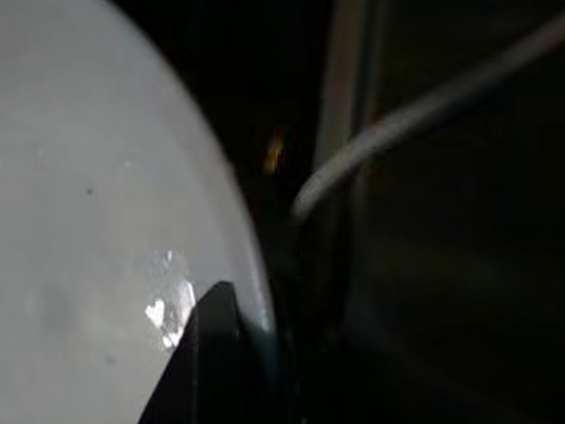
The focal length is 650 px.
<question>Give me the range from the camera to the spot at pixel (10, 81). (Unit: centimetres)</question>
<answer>11.9 cm</answer>
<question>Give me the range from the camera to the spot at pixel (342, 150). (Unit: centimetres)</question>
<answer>36.9 cm</answer>
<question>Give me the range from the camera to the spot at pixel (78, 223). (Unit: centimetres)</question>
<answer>12.9 cm</answer>
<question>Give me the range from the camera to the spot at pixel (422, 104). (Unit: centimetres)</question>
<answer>35.8 cm</answer>
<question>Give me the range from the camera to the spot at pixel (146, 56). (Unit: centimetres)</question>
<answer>8.2 cm</answer>
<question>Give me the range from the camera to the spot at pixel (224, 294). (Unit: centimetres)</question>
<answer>8.9 cm</answer>
